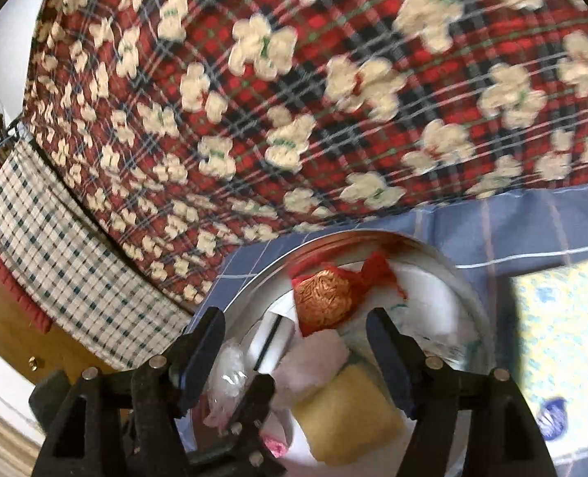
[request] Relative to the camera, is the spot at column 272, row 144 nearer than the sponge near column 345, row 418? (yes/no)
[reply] no
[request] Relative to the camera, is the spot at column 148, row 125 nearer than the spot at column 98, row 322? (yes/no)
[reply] yes
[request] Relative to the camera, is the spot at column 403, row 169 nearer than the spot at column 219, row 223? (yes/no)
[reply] yes
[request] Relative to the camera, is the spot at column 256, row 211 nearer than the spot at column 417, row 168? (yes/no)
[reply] no
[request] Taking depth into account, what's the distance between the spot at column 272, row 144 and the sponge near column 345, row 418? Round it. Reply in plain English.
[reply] The distance separating the spot at column 272, row 144 and the sponge near column 345, row 418 is roughly 28cm.
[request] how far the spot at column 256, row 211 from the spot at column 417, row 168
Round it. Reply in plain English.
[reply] The spot at column 256, row 211 and the spot at column 417, row 168 sit about 26cm from each other.
